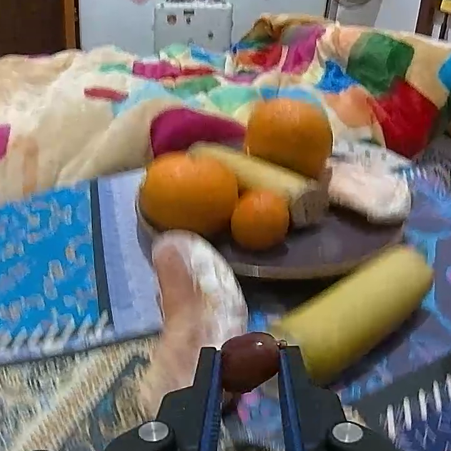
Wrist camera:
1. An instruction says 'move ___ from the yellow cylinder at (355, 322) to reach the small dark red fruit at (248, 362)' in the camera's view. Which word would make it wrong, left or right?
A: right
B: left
A: right
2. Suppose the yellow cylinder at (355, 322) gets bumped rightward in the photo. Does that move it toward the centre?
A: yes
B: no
B: no
